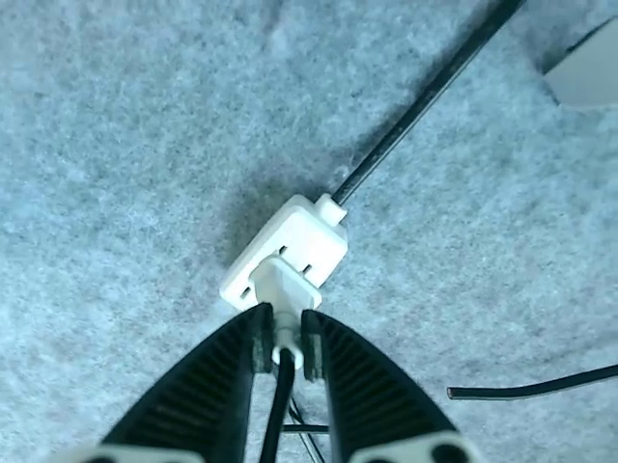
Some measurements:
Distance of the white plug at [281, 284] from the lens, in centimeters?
14.1 centimeters.

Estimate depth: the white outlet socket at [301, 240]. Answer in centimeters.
15.7 centimeters.

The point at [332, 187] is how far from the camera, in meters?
0.168 meters.

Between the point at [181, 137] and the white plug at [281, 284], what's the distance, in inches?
2.7 inches.

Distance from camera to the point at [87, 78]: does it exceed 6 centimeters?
Yes.

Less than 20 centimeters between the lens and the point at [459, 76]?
Yes.

